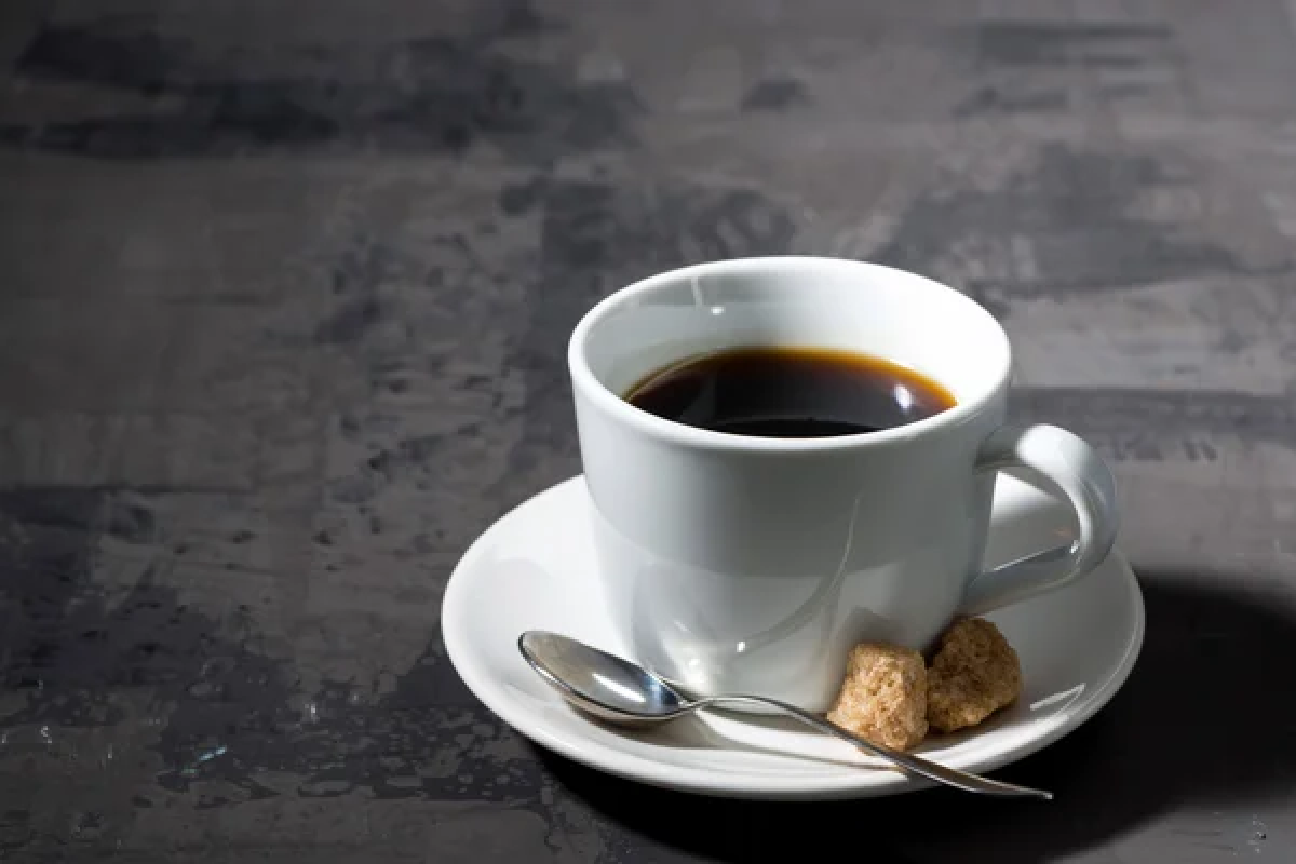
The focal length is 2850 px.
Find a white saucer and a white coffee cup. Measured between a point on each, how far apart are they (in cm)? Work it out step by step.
White saucer: pixel (765, 748), depth ≈ 57.8 cm
White coffee cup: pixel (806, 504), depth ≈ 56.0 cm
Offset across the image ≈ 5.1 cm
Depth offset = 57.8 − 56.0 = 1.8 cm
Distance = √(offset across the image² + depth offset²) = √(5.1² + 1.8²) = 5.4 cm
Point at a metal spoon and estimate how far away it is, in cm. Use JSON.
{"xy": [666, 700], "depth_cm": 58.2}
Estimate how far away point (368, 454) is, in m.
0.745
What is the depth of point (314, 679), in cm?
63.9
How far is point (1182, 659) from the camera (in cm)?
63.1
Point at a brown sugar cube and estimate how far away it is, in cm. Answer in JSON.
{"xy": [970, 675], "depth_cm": 57.6}
